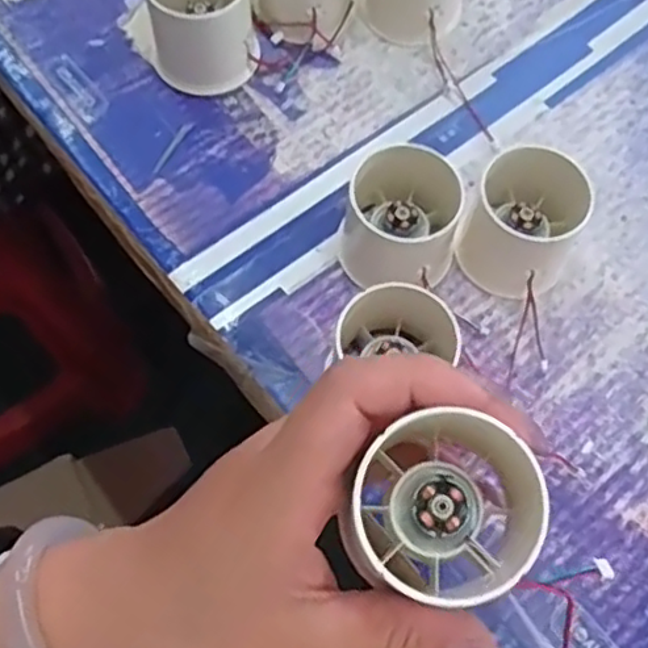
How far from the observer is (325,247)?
14.97 inches

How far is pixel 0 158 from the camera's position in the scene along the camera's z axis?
62.1 centimetres

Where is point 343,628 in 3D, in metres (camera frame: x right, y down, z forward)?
(0.006, 0.088, 0.219)

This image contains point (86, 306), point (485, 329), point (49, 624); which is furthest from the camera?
point (86, 306)

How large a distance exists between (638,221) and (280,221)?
0.602ft

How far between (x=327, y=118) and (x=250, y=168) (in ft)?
0.169

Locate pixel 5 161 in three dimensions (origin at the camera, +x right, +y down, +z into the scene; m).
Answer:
(-0.253, -0.130, 0.628)

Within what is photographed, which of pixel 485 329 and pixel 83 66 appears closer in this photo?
pixel 485 329

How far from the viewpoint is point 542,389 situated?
35.2 cm

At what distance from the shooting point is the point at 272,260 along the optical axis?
0.377 meters

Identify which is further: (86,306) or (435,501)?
(86,306)

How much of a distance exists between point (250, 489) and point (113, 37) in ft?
1.027

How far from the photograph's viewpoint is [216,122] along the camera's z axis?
0.410 metres

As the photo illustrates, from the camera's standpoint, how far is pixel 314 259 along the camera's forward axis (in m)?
0.378

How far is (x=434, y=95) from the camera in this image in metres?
0.421

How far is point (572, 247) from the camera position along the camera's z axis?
0.381 meters

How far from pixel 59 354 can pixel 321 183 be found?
2.064 ft

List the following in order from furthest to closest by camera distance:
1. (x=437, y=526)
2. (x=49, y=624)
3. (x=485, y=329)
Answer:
(x=485, y=329), (x=49, y=624), (x=437, y=526)

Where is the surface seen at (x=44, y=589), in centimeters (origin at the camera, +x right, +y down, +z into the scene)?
(-9.1, 8.6, 24.9)

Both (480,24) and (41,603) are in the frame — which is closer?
(41,603)

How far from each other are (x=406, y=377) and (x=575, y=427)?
17.3 centimetres

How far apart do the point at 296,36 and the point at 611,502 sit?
0.959ft

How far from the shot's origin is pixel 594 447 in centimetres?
34.2
